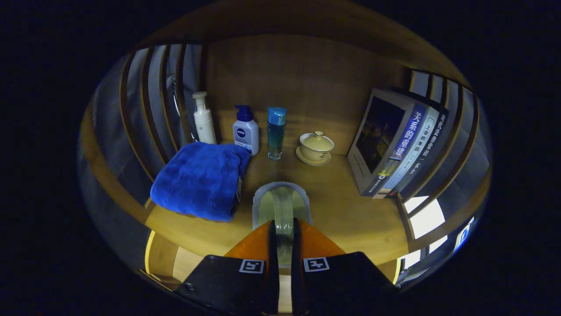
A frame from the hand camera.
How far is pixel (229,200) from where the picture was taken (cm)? 19.5
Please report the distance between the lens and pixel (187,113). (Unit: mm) 275
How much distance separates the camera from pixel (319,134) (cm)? 32.0
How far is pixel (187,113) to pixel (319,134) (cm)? 32.8
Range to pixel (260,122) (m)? 0.380
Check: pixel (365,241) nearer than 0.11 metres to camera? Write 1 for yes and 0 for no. 0
